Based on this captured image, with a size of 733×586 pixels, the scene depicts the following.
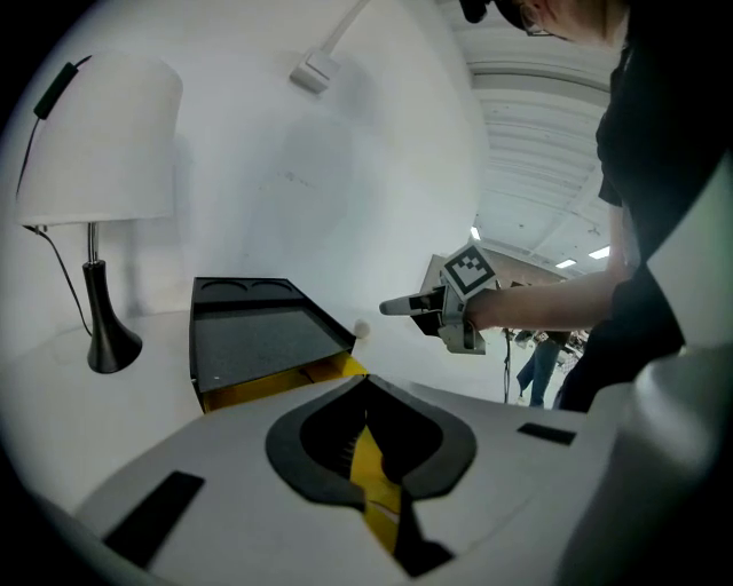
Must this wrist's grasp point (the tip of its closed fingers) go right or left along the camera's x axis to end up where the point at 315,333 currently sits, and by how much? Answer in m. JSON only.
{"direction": "left", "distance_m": 0.084}

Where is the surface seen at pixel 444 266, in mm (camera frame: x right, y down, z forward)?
(115, -37, 231)

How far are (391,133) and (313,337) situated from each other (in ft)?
2.17

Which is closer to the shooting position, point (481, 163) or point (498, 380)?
point (498, 380)

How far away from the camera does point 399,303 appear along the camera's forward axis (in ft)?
0.94

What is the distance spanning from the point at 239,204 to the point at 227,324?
0.24 metres

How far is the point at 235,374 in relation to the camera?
0.14 m

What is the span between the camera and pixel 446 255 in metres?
1.05

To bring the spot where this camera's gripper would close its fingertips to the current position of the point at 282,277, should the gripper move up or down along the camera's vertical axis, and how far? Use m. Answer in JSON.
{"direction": "up", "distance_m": 0.090}

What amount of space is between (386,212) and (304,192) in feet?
1.09

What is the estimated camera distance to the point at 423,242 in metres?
0.91

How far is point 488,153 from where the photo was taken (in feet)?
4.70

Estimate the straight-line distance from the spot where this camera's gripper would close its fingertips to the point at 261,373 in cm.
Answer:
12.7

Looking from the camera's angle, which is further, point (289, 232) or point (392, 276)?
point (392, 276)

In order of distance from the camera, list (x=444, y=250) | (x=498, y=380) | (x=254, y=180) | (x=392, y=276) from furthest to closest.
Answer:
(x=444, y=250)
(x=392, y=276)
(x=498, y=380)
(x=254, y=180)

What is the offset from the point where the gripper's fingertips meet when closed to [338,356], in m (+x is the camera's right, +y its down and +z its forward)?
(-0.050, 0.051, 0.157)

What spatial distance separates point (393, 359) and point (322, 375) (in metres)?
0.17

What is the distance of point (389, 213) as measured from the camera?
62.0 centimetres

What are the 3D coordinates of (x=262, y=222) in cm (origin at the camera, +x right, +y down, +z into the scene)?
(-22.0, -15.1, 32.8)

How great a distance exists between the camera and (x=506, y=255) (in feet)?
13.84

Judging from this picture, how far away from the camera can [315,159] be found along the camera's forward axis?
34.7 centimetres

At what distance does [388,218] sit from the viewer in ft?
2.05

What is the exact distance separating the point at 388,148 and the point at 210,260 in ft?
2.01

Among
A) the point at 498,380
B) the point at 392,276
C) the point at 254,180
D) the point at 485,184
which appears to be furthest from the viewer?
the point at 485,184

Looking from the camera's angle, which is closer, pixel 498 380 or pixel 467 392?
pixel 467 392

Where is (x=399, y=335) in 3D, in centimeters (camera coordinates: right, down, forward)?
(9.9, 12.6, 47.5)

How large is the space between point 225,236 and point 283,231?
13.0 cm
